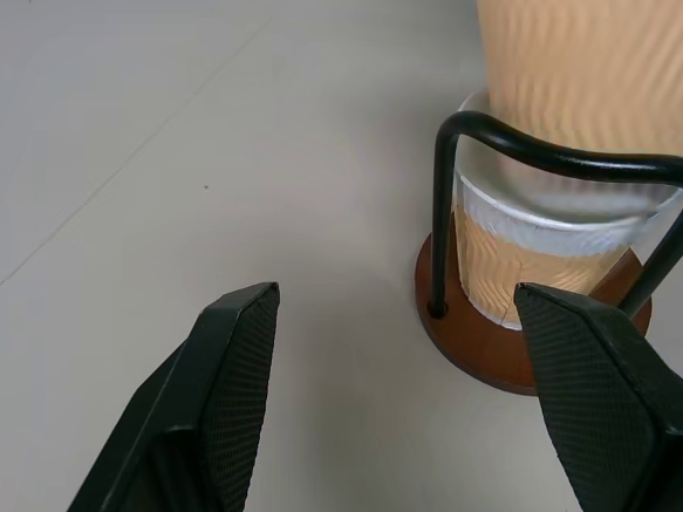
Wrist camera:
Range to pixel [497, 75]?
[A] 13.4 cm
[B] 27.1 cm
A
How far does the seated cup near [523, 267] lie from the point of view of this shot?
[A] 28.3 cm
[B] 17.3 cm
B
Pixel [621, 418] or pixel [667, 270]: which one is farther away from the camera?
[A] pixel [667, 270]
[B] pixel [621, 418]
A
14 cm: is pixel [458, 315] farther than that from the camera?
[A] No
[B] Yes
B
